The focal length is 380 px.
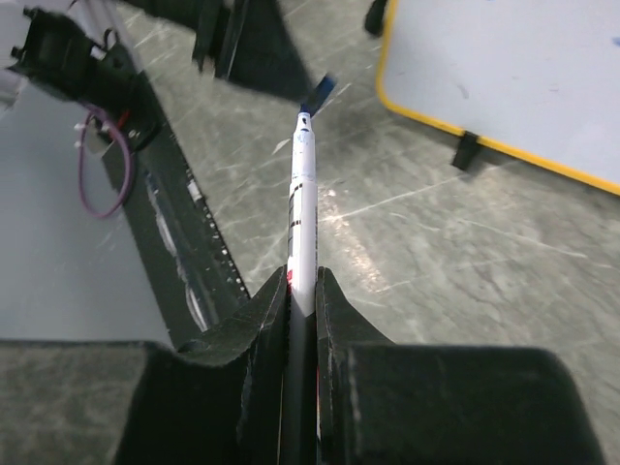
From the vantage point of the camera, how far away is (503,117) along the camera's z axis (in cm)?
27.8

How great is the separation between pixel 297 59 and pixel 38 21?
339 mm

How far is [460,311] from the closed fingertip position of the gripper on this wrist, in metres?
0.201

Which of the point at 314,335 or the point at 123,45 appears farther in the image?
the point at 123,45

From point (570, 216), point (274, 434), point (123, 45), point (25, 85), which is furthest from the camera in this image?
point (25, 85)

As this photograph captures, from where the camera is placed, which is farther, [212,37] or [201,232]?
[201,232]

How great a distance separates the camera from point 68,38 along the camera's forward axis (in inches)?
17.49

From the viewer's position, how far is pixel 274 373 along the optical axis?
9.8cm

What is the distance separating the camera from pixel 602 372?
256 millimetres

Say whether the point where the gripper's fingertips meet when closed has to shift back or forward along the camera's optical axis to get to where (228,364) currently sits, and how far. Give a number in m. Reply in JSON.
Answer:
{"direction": "back", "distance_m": 0.094}

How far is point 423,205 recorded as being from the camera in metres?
0.331

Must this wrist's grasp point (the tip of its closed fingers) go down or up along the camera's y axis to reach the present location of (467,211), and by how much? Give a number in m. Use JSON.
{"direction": "up", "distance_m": 0.034}

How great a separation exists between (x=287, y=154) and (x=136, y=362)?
1.270 feet

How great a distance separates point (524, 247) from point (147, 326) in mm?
414

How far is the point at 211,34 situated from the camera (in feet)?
0.820

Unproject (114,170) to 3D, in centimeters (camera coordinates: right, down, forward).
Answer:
(-28.9, -8.5, 53.9)

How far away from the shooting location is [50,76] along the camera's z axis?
438 millimetres

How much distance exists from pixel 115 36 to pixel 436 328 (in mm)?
636

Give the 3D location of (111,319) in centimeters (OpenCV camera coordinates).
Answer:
(-26.7, 11.5, 49.1)

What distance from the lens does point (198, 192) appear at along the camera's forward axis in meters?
0.461

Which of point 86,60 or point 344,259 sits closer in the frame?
point 344,259

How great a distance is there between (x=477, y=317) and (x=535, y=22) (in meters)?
0.210

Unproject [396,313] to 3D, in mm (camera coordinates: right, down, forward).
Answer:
(68, 71, 327)

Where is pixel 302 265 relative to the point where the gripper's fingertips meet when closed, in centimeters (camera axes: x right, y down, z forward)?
(0.1, -0.7, -2.8)

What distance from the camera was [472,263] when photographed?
12.02 inches

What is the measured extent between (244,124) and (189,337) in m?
0.252

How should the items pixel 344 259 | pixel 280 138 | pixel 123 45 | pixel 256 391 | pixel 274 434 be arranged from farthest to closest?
pixel 123 45, pixel 280 138, pixel 344 259, pixel 274 434, pixel 256 391
